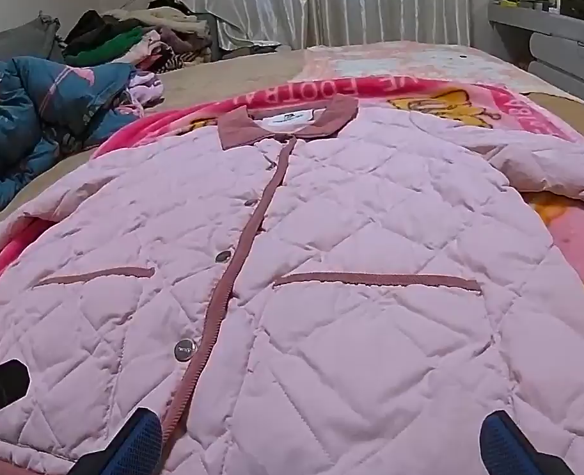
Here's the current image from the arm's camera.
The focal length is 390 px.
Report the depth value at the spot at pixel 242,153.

approx. 0.545m

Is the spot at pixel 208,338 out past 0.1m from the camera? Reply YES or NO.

YES

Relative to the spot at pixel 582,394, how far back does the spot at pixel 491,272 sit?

approx. 0.098m

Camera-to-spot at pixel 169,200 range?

approx. 0.449m

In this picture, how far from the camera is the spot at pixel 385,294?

approx. 0.246m

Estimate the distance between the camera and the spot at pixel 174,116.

approx. 0.834m

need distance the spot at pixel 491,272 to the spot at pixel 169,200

approx. 0.353m

